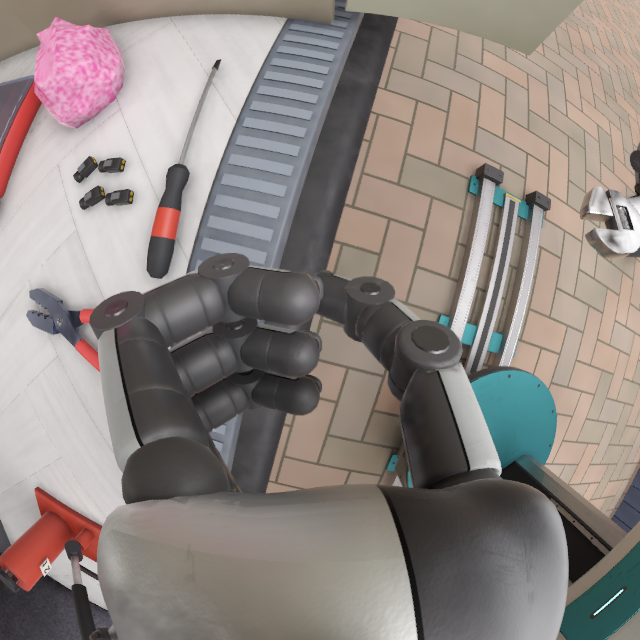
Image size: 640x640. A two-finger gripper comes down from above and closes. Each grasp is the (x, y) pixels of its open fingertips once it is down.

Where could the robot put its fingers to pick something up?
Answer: [[110, 181], [116, 153]]

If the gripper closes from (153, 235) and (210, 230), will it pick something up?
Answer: No

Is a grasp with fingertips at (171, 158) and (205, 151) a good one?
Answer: Yes

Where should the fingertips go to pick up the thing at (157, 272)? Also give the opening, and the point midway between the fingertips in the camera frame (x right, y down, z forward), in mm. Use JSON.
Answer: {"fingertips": [[175, 156], [198, 157]], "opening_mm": 28, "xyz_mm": [-144, -177, 281]}

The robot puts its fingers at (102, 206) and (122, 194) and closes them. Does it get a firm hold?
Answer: No

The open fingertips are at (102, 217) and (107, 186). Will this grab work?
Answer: No

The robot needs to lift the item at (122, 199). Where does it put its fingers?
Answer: [[119, 215], [123, 184]]

